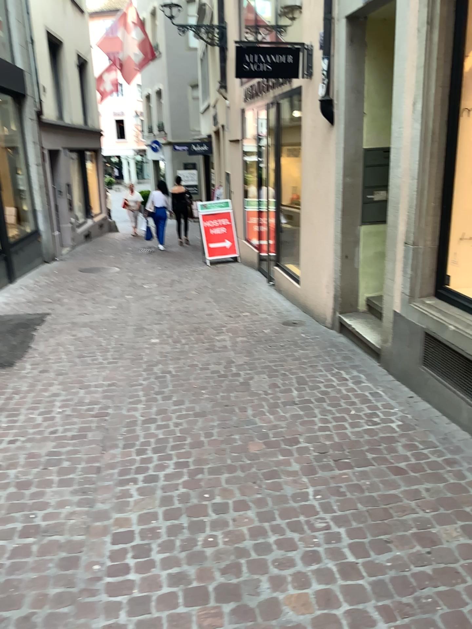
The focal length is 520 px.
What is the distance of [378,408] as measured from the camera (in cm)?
345

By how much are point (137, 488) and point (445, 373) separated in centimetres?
197

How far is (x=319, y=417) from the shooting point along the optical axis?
338 centimetres

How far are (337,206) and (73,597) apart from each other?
3.84m

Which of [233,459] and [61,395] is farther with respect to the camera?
[61,395]

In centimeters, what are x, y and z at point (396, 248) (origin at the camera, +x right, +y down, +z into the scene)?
(115, -42, 372)

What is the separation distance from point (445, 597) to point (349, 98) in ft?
12.9

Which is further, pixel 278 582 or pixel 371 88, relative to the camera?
pixel 371 88

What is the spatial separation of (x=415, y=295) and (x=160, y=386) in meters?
1.99

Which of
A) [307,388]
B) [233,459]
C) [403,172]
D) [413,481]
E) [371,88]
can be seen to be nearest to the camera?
[413,481]

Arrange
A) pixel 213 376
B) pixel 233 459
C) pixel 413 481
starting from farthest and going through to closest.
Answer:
pixel 213 376, pixel 233 459, pixel 413 481

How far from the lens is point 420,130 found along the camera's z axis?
3332mm

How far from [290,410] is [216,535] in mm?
1334

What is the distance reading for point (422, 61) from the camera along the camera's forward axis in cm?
327

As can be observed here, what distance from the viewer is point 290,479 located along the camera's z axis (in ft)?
8.87

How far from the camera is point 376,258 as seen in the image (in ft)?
15.2

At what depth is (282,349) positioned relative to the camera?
4730 millimetres

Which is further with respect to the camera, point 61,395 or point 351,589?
point 61,395

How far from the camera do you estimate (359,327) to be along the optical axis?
188 inches

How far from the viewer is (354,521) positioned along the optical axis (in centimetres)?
233

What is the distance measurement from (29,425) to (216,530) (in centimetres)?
173

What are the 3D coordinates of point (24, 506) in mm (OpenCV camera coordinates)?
(-1034, 976, 2568)

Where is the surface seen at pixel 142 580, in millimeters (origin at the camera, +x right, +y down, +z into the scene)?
(-364, 1074, 2061)
